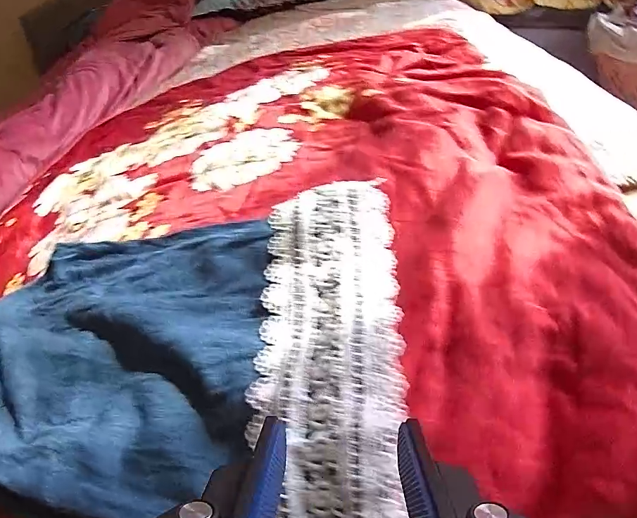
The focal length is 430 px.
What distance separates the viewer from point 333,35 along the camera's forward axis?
86.8 cm

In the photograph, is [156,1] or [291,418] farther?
[156,1]

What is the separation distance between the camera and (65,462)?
0.668ft

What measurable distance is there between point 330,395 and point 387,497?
0.052 m

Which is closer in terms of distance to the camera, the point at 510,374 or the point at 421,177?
the point at 510,374

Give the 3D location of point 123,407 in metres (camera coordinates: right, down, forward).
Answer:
(-0.113, 0.081, 0.218)

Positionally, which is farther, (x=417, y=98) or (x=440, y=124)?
(x=417, y=98)

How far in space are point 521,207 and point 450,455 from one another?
0.547 feet

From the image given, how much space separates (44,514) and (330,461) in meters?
0.186

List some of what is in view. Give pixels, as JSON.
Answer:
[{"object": "lace hem", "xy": [336, 319]}]

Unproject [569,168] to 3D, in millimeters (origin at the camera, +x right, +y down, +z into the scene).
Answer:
(173, -69, 262)

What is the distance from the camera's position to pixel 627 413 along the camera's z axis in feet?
0.456

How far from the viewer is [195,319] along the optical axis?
244 mm

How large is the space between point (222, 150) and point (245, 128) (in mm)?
44

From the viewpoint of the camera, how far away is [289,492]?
0.517 ft

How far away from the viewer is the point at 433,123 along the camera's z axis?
339mm

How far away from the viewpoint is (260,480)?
0.274 feet

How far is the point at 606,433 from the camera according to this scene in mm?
139
